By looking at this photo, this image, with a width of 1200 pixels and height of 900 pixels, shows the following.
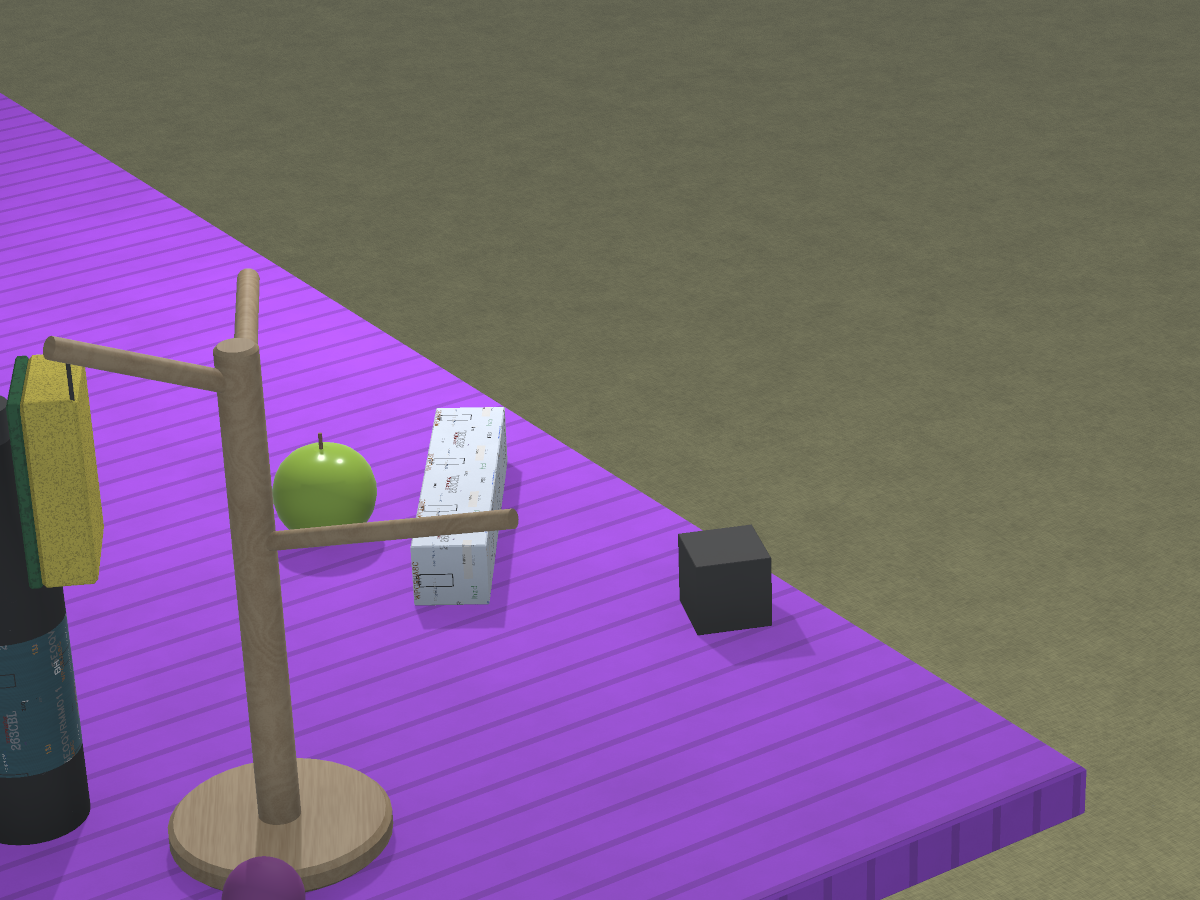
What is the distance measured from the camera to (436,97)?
5.456 meters

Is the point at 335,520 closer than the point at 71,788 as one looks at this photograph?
No

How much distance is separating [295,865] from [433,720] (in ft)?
0.560

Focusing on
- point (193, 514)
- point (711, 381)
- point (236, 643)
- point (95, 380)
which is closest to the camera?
point (236, 643)

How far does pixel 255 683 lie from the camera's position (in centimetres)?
142.0

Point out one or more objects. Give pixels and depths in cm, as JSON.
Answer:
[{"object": "block", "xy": [725, 579], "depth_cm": 163.3}]

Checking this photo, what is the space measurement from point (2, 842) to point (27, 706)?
8.1 centimetres

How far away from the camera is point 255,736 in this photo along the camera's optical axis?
4.708 feet

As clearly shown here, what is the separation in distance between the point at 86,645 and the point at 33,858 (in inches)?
8.70

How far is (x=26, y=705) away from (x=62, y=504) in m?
0.153

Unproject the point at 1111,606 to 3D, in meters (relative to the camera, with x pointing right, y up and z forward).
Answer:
(0.628, -0.192, 3.562)

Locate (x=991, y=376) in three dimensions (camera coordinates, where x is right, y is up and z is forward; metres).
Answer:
(0.567, 0.106, 4.203)

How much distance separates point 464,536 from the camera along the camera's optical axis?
1.681 metres

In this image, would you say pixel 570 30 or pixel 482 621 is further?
pixel 570 30

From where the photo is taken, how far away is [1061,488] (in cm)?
386.3

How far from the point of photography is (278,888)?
1368mm

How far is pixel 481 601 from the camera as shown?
5.531 ft

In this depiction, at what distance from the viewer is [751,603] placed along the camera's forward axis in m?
1.643
